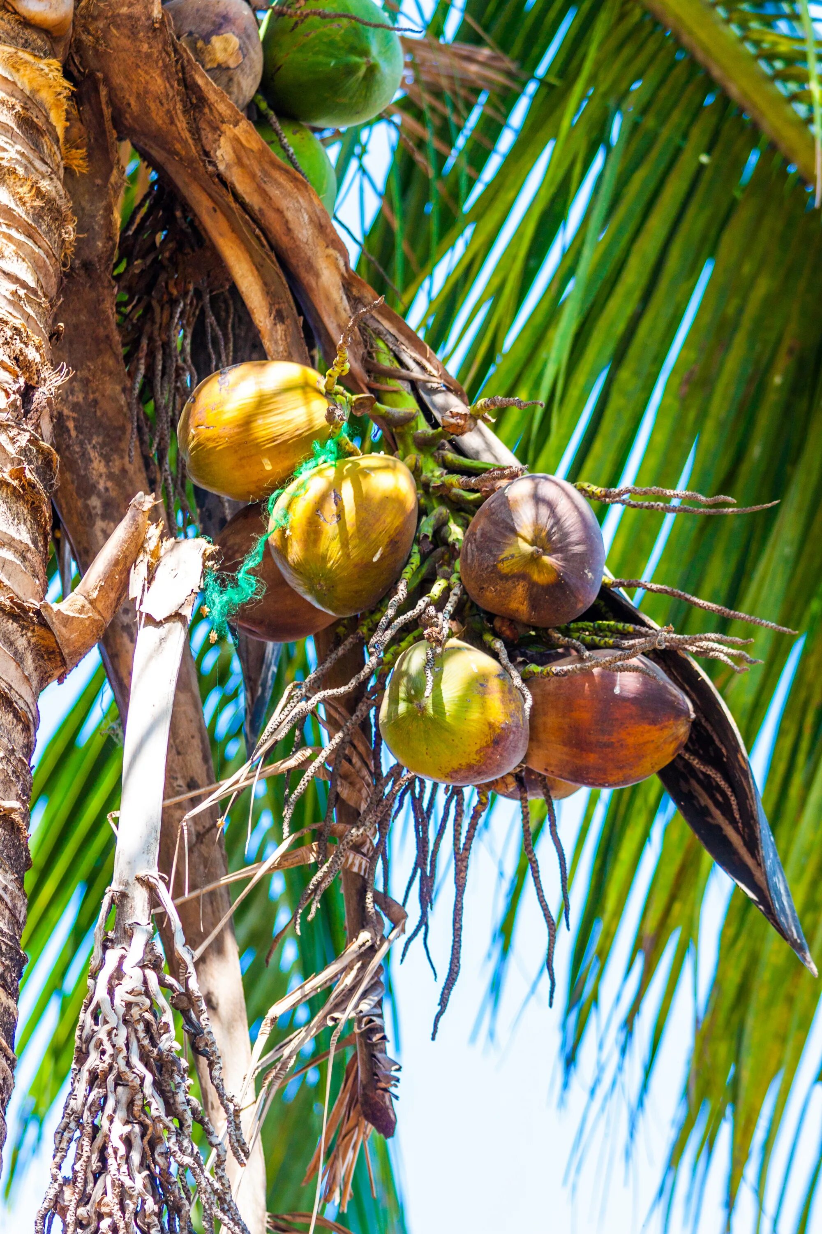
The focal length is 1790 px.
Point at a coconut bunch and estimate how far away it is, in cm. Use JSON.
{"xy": [429, 618], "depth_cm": 231.2}
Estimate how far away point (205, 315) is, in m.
2.831
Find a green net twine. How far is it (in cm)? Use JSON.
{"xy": [244, 576], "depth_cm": 244.7}
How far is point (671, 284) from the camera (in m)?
3.327
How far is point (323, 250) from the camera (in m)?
2.661
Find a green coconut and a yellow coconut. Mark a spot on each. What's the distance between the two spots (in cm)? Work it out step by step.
Green coconut: at (453, 716), depth ≈ 222.5 cm
Yellow coconut: at (345, 531), depth ≈ 230.2 cm
Difference in the image plane ≈ 27.0 cm
Depth difference = 230.2 - 222.5 = 7.7 cm
Distance = sqrt(difference in the image plane^2 + depth difference^2) = sqrt(27.0^2 + 7.7^2) = 28.1 cm
